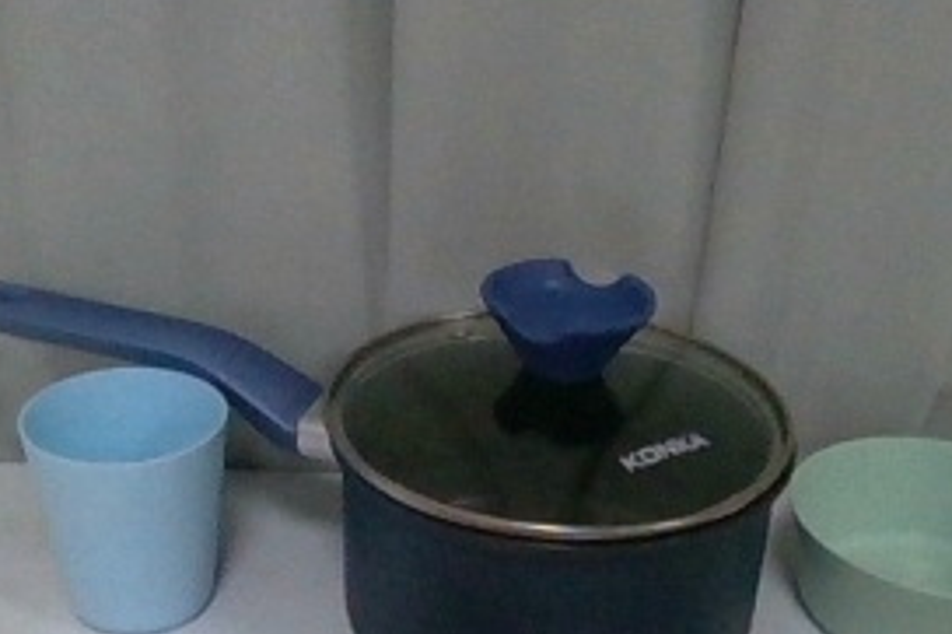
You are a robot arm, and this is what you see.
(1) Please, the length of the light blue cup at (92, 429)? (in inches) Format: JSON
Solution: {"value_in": 4.1}
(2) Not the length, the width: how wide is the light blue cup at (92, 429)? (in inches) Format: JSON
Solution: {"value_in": 2.5}
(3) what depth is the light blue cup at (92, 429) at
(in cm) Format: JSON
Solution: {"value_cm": 55.1}
